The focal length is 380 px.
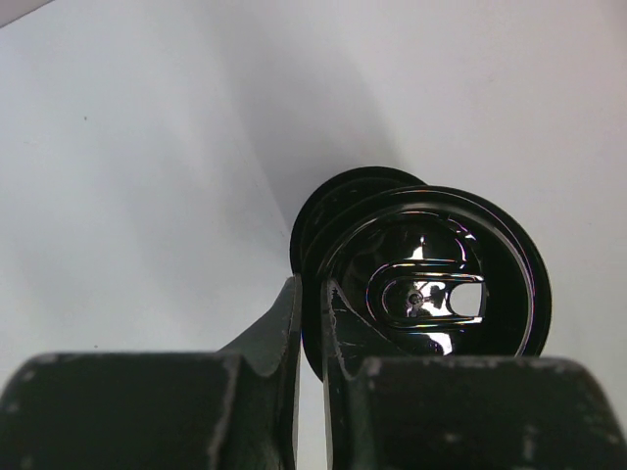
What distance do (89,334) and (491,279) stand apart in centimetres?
28.8

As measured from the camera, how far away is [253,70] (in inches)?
10.37

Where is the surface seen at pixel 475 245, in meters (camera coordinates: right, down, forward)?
(0.061, 0.003, 0.146)

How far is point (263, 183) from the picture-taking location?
27.2 cm

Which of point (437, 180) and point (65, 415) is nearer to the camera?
point (65, 415)

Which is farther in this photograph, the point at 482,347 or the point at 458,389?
the point at 482,347

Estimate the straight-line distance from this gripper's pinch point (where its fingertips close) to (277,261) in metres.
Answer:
0.132

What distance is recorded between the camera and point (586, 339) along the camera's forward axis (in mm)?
277

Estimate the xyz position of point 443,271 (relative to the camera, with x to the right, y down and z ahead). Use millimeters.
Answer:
(51, 14, 154)

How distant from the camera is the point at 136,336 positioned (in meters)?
0.290

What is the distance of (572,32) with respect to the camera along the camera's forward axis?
25.2cm

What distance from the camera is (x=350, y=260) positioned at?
153 millimetres

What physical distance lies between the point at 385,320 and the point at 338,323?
0.221ft

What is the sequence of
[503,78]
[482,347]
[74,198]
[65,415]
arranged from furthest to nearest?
[74,198] > [503,78] > [482,347] > [65,415]

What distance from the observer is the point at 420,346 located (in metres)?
0.155

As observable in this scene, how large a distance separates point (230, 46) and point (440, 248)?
0.206 meters

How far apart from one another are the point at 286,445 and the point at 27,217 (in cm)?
30.5

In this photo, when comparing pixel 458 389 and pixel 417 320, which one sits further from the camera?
pixel 417 320

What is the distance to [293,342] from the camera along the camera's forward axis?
3.41 inches

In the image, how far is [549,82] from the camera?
25.7 centimetres

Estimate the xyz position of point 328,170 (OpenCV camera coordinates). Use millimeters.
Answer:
(8, -47, 270)

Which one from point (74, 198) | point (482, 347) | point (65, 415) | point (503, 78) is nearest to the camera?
point (65, 415)

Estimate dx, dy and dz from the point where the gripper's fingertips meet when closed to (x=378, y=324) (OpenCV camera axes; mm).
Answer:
(27, 18, 8)

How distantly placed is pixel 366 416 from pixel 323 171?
245 millimetres

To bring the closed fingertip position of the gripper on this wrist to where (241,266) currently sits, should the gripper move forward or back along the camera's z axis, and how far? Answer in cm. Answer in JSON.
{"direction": "forward", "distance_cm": 13.1}

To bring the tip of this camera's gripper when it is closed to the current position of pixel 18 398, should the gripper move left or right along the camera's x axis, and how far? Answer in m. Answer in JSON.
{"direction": "left", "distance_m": 0.024}

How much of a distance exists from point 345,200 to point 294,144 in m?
0.105
